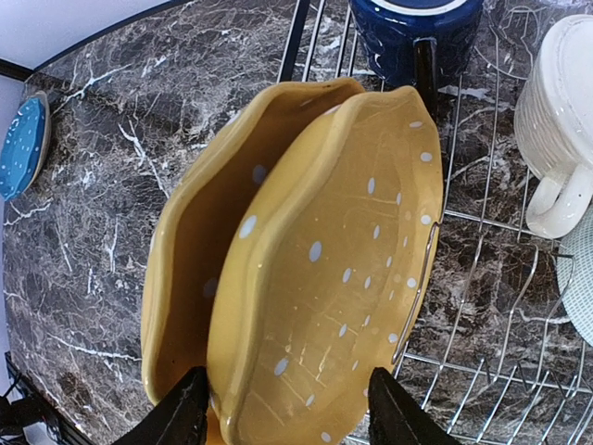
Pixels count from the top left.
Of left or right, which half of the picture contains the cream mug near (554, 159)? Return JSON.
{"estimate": "right"}
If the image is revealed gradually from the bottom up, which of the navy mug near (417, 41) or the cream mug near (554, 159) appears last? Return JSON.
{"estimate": "the navy mug"}
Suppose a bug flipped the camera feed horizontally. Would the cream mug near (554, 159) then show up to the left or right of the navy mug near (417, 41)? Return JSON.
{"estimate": "left"}
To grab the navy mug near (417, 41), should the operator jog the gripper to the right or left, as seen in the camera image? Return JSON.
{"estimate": "right"}
